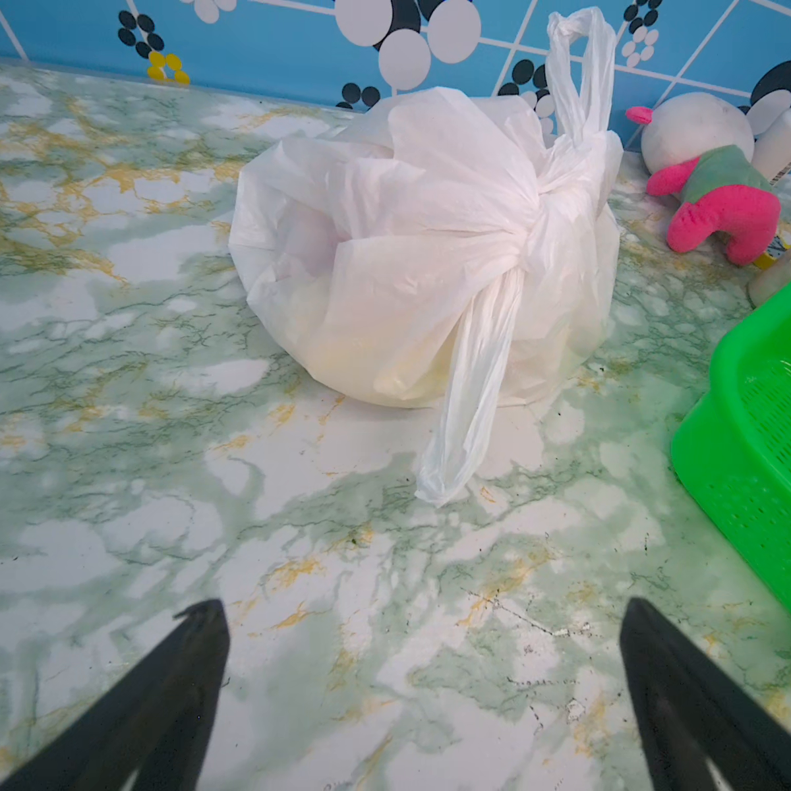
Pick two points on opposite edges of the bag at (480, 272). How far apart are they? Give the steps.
Physical size ≈ 20.5 cm
Opposite edges: (398, 96), (538, 397)
Apparent size = √((538 − 398)² + (397 − 96)²) = 332 px
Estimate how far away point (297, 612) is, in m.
0.241
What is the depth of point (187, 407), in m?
0.281
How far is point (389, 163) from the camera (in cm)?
23.9
